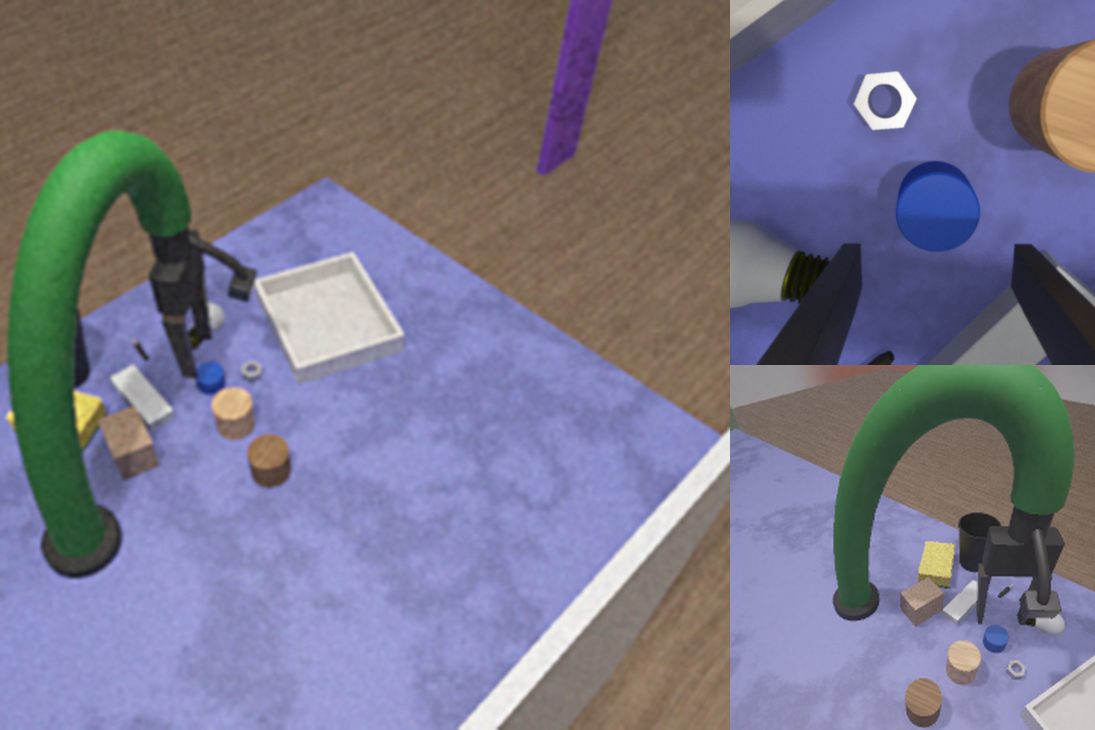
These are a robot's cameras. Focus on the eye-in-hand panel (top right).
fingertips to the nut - 79 mm
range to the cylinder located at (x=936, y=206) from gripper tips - 31 mm
